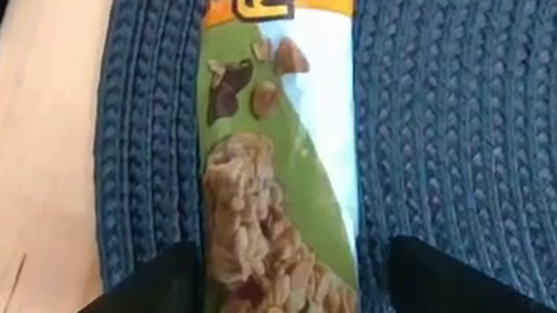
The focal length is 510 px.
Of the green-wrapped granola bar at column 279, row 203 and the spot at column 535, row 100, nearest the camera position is the green-wrapped granola bar at column 279, row 203.
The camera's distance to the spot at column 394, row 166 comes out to 11.0 cm.
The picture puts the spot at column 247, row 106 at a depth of 9.5 cm.
